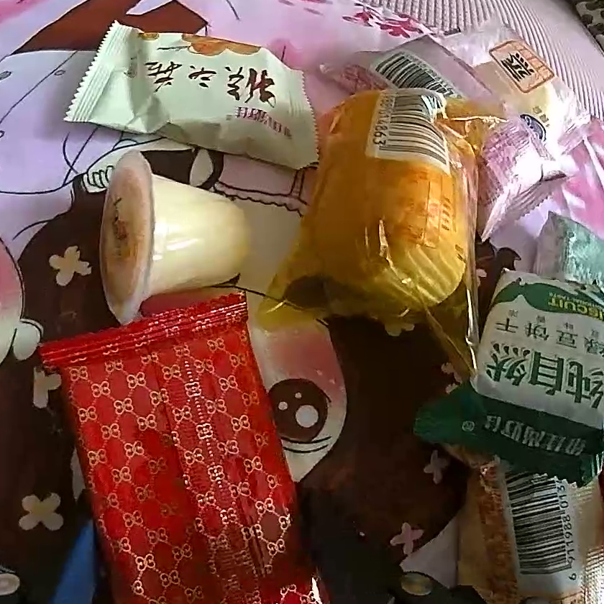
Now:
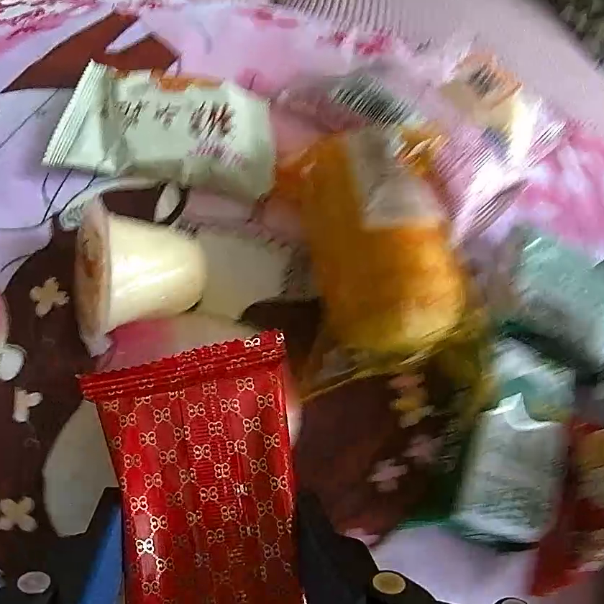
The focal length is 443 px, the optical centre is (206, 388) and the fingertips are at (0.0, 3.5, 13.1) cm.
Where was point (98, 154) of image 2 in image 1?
[127, 114]
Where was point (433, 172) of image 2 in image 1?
[476, 151]
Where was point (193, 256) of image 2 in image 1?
[232, 222]
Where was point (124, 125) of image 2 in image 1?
[155, 84]
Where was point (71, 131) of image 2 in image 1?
[96, 89]
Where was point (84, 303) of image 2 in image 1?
[112, 271]
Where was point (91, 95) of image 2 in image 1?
[117, 54]
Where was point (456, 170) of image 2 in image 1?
[497, 152]
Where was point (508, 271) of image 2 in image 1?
[550, 266]
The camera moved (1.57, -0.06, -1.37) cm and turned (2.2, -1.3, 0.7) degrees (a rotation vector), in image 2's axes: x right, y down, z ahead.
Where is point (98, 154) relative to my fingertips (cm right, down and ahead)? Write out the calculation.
Match in image 1: (127, 114)
Lens distortion: noticeable, but triangulation still works here
Corrected for the turn = (127, 114) rotated by (-2.2, 1.3, -0.7) degrees = (136, 139)
Shift in x = 136 - 98 = 38 px
Pixels from centre = 136 - 206 = -70 px
Depth = (focal length × move right - pixels from centre × move ahead) / shift = (443 × 1.57 - (-70) × (-1.37)) / 38 = (695.51 - 95.9) / 38 = 599.61 / 38 = 15.8 cm
Right of the camera ≈ -4.4 cm
Down from the camera ≈ -9.5 cm
From the fingertips = (right, down, depth) - fingertips = (-4.4, -9.5, 15.8) - (0.0, 3.5, 13.1) = (-4.4, -13.0, 2.7) cm
Between the fingers? no
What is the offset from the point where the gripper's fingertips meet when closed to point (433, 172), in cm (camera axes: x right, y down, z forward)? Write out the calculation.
Match in image 1: (476, 151)
Lens distortion: too large to triangulate
Depth by eye ≈ 13.9 cm
Right of the camera ≈ 8.8 cm
Down from the camera ≈ -8.3 cm
From the fingertips = (right, down, depth) - fingertips = (8.8, -8.3, 13.9) - (0.0, 3.5, 13.1) = (8.8, -11.8, 0.8) cm
Between the fingers? no
